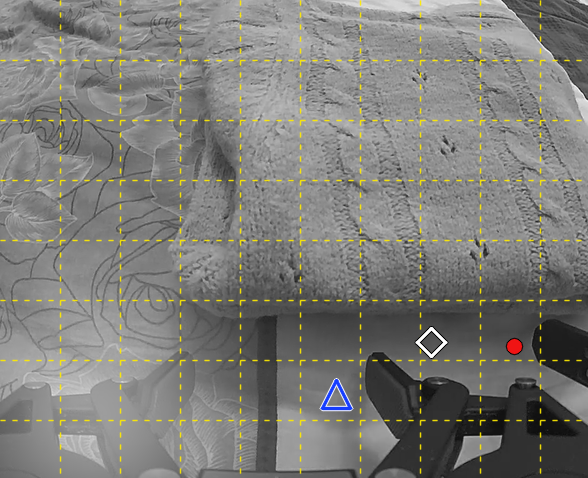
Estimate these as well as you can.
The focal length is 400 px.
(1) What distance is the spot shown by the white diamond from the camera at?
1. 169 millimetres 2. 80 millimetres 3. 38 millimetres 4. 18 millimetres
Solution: 1.
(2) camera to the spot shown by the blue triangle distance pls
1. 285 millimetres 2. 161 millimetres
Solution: 2.
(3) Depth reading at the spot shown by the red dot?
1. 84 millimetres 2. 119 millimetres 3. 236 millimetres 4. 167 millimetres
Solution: 4.
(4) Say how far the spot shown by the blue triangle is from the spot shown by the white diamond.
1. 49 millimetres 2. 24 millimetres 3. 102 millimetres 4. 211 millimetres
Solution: 1.
